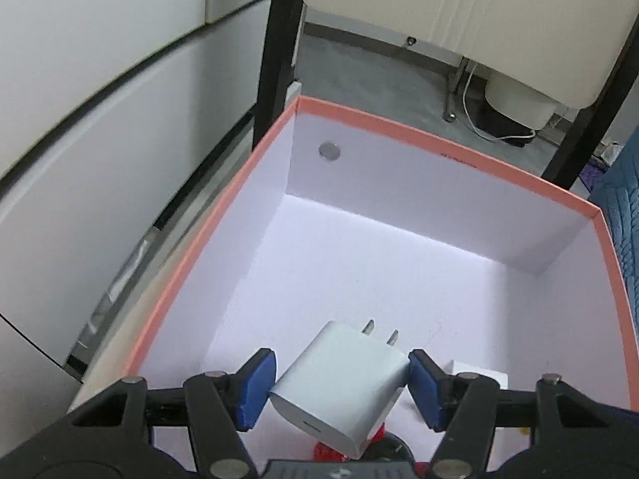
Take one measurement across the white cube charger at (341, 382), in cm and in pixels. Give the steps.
Actual size ≈ 4.4 cm
Edge pixels: (309, 434), (370, 337)
Size in the image = √((370 − 309)² + (434 − 337)²) = 115 px
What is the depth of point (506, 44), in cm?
26.7
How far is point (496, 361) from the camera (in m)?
0.32
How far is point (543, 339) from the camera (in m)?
0.33
